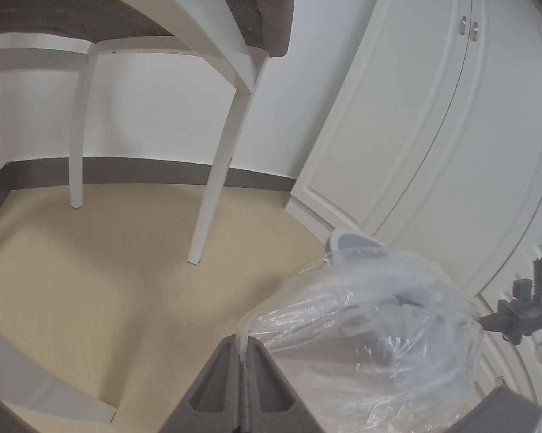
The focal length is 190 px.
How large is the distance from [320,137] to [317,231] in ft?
1.291

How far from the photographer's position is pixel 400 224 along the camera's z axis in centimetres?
58.4

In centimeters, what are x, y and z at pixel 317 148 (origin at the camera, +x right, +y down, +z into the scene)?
(19.9, -29.1, 79.3)

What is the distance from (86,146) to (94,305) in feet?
1.628

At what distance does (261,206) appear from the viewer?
0.847m

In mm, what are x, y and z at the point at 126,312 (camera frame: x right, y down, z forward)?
(-232, 153, 225)

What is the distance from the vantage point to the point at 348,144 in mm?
700

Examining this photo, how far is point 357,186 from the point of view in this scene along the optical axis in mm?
685

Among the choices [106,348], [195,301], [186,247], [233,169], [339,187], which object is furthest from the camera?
[233,169]

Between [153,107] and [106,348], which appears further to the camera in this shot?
[153,107]

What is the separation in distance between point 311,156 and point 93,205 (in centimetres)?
81.4

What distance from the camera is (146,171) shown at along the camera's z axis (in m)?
0.580

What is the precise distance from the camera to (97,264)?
0.262 metres

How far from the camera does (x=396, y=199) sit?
0.595 m

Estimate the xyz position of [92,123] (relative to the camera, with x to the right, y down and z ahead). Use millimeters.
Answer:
(-502, -301, 379)

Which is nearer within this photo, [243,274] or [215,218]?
[243,274]

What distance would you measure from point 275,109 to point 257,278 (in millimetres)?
734

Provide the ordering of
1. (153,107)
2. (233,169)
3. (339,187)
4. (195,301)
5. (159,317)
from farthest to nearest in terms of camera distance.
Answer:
(233,169) > (339,187) > (153,107) > (195,301) > (159,317)

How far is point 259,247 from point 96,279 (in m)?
0.433

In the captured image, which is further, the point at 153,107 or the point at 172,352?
the point at 153,107

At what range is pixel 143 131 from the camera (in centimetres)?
50.7

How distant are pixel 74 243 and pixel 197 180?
536mm

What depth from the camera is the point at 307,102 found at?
900 millimetres
